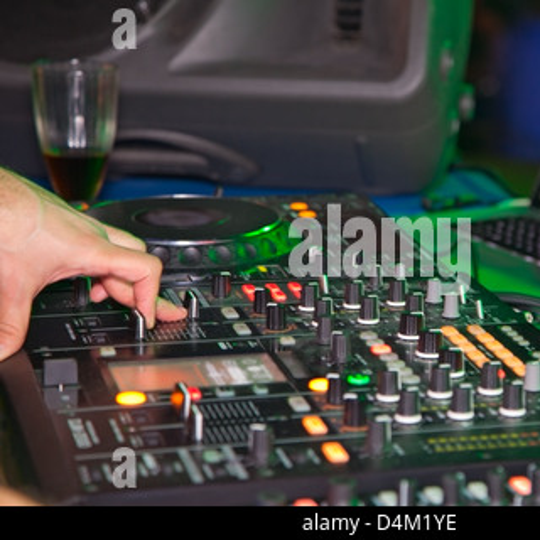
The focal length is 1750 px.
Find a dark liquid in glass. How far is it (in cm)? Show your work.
Pixel: (76, 174)
Edge pixels: (48, 169), (103, 178)
Size in pixels = √((103 - 48)² + (178 - 169)²) = 56 px
Physical size ≈ 6.3 cm
Depth = focal length · physical size / size in pixels = 1750 · 6.3 / 56 = 196.9 cm
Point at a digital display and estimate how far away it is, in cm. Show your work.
Pixel: (196, 372)
Edge pixels: (112, 375), (280, 370)
Size in pixels = √((280 - 112)² + (375 - 370)²) = 168 px
Physical size ≈ 12.6 cm
Depth = focal length · physical size / size in pixels = 1750 · 12.6 / 168 = 131.2 cm
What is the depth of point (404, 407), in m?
1.238
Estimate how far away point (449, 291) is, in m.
1.481
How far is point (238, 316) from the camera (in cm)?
142.0
